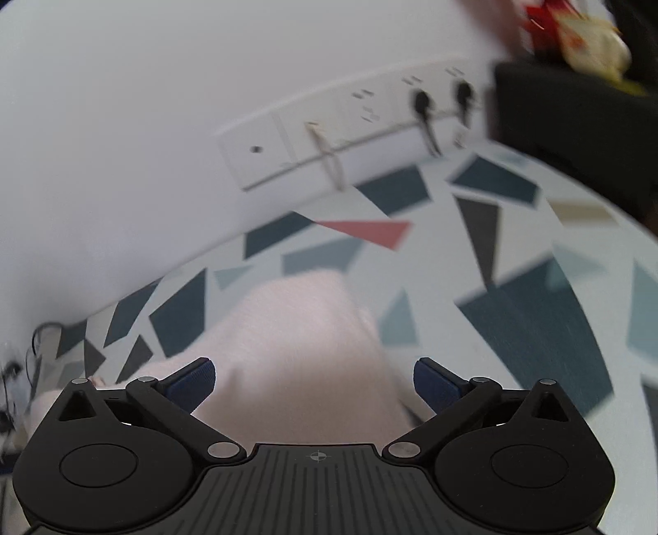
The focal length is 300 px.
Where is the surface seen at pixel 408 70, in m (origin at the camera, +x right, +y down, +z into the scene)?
(0.140, -0.322, 0.353)

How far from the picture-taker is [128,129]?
33.1 centimetres

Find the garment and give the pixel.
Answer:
[296,342]

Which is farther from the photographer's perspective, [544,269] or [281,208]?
[281,208]

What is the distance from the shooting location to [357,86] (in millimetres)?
361

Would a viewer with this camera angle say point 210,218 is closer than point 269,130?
No

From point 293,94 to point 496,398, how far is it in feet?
1.367

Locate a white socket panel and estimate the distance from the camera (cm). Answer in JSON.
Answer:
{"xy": [329, 140], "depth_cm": 40.4}

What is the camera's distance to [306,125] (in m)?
0.386

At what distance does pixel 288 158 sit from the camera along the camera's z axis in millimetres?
411

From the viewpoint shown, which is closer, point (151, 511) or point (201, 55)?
point (151, 511)

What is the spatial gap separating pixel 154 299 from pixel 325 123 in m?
0.360

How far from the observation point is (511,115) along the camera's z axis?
34.6 cm

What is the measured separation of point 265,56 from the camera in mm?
318

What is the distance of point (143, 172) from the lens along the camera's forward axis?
0.375m

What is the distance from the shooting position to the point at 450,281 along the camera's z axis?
25.4cm

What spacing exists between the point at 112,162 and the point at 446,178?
476 millimetres

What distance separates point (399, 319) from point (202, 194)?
33.2cm

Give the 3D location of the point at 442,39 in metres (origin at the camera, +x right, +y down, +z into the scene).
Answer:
(0.199, -0.384, 0.325)
